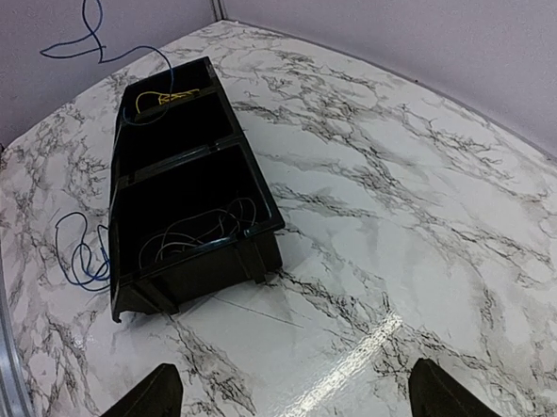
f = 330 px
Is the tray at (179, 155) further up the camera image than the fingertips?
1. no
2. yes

2

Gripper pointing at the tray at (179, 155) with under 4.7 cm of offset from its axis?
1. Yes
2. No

2

